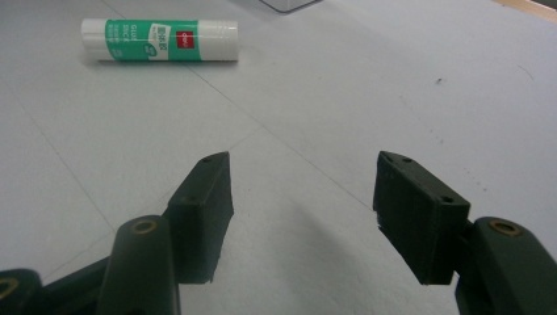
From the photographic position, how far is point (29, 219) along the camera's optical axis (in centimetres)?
12.7

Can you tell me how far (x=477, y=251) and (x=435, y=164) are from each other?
113 mm

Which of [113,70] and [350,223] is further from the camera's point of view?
[113,70]

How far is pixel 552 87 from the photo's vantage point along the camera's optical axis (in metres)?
0.21

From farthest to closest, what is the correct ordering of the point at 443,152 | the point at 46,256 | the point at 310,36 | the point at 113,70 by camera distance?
1. the point at 310,36
2. the point at 113,70
3. the point at 443,152
4. the point at 46,256

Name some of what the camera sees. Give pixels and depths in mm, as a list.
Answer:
- glue stick (159,40): 179 mm

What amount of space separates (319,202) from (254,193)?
0.03m

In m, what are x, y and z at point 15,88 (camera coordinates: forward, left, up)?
(0.173, 0.160, 0.042)

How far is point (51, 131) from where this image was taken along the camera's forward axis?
156mm

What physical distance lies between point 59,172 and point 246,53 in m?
0.14

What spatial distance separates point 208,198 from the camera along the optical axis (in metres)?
0.07

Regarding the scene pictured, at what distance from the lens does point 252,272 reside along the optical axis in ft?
0.40

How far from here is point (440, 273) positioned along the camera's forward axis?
0.235ft

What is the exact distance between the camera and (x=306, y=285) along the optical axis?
12.0cm

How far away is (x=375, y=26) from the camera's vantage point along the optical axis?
247mm

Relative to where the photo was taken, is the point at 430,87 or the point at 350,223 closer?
the point at 350,223

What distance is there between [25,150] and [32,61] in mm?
79

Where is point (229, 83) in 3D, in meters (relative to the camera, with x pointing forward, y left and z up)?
(0.190, 0.032, 0.049)
